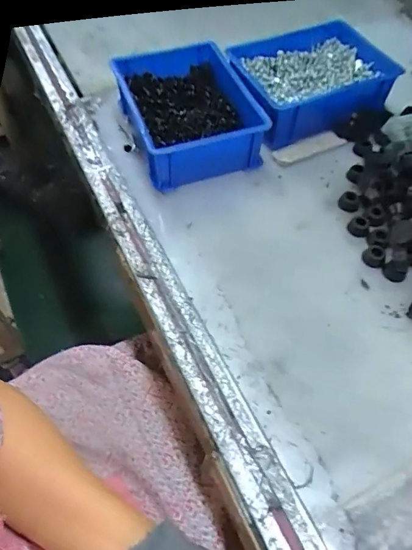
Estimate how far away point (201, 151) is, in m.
0.509
